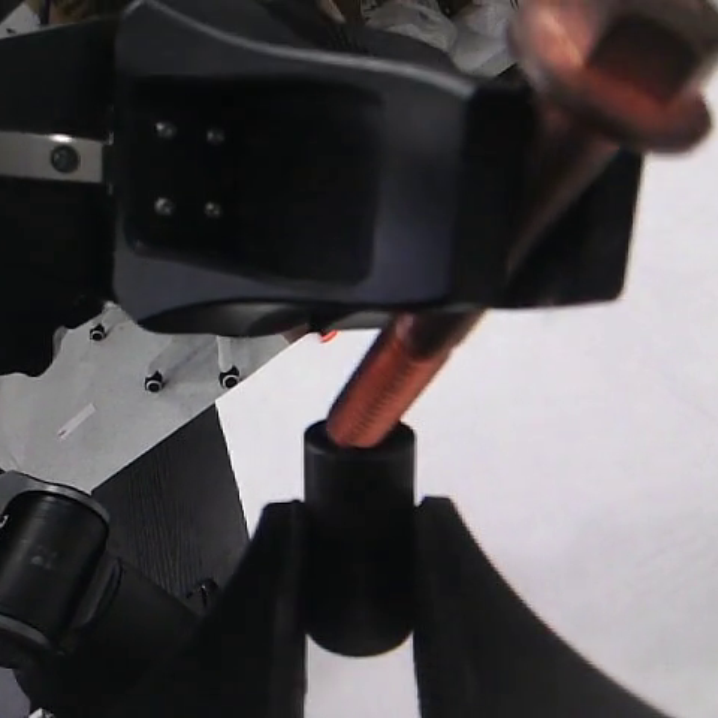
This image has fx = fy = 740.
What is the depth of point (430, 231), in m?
0.082
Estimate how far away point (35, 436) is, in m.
2.841
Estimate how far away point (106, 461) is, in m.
2.411
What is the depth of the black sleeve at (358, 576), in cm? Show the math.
Real size ≈ 3.1 cm
Endpoints: (358, 656), (359, 448)
Apparent size = √((359 − 358)² + (656 − 448)²) = 208 px
Distance = focal length × real size ÷ apparent size = 740 × 3.1 ÷ 208 = 11.0 cm
